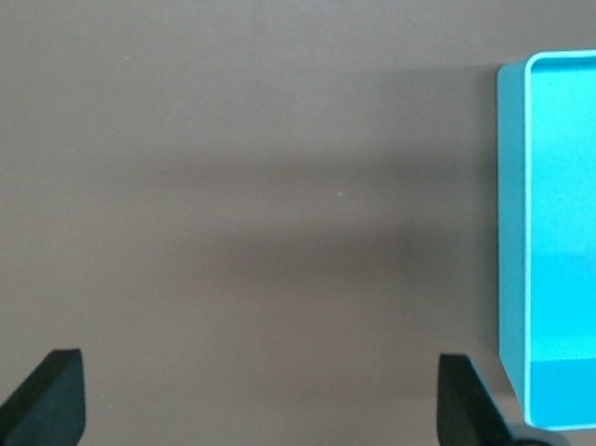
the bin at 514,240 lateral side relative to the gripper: right
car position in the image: Not in view
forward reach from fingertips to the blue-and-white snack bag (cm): Blue-and-white snack bag not visible
